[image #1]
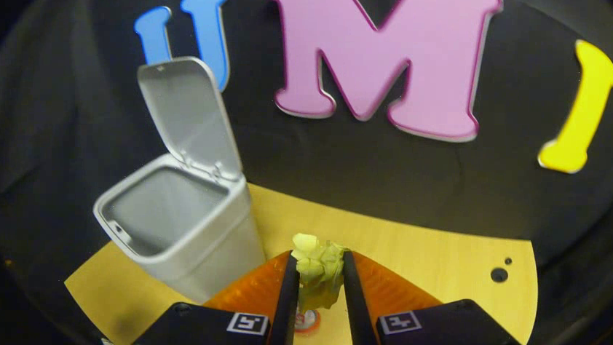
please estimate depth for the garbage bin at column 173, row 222 47.6cm
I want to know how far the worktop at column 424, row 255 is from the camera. 48.9cm
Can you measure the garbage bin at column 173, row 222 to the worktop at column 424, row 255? 60.9cm
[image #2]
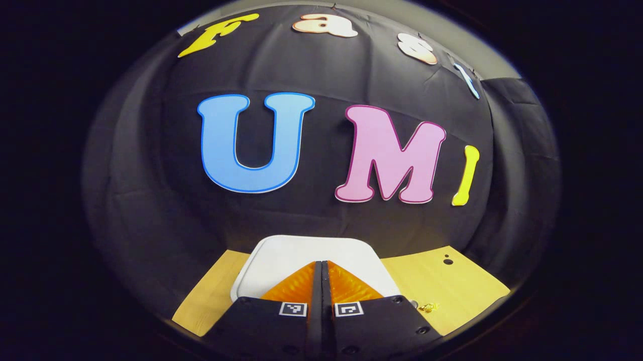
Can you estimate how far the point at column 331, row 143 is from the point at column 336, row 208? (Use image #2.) 22.1cm
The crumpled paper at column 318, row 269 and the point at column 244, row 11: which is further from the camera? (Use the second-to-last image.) the point at column 244, row 11
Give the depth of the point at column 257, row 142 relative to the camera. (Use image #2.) 38.8cm
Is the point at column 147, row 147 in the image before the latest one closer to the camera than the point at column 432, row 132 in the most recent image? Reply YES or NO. NO
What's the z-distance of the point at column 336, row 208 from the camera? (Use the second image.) 48.8cm
